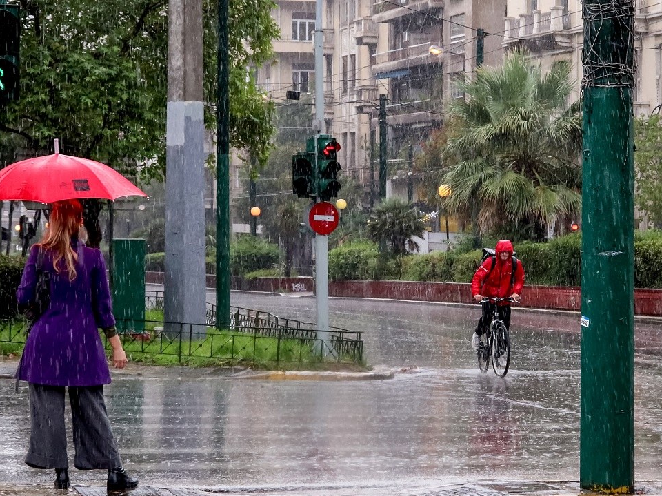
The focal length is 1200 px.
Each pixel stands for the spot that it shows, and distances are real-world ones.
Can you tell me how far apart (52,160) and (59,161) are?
0.22 ft

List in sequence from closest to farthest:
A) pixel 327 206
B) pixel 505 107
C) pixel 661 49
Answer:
1. pixel 327 206
2. pixel 505 107
3. pixel 661 49

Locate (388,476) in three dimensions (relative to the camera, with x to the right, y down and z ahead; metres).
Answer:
(0.44, 1.77, 9.30)

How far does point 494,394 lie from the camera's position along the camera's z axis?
50.8 feet

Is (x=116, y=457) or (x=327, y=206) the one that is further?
(x=327, y=206)

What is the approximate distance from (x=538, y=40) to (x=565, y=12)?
1.87 m

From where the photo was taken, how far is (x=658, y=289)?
3295cm

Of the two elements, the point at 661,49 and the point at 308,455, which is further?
the point at 661,49

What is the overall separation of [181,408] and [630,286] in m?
6.87

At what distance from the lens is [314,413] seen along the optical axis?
1302cm

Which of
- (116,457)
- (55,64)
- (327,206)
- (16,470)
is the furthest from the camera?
(55,64)

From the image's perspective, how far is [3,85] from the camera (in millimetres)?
7378

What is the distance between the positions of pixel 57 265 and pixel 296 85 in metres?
64.9

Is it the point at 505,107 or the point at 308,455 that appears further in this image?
the point at 505,107

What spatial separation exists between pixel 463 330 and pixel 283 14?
53399 mm

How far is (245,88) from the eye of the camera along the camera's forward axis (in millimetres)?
27725

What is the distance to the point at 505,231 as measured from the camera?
127 feet

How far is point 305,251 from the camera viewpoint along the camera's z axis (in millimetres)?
63892

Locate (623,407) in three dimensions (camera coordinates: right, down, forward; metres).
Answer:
(1.84, 1.00, 7.61)

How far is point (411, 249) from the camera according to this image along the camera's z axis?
48.9 meters

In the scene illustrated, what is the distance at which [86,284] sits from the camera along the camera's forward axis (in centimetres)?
760

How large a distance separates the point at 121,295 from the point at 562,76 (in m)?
20.4

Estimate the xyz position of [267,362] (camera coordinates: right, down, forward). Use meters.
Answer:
(-0.96, 1.72, 18.01)
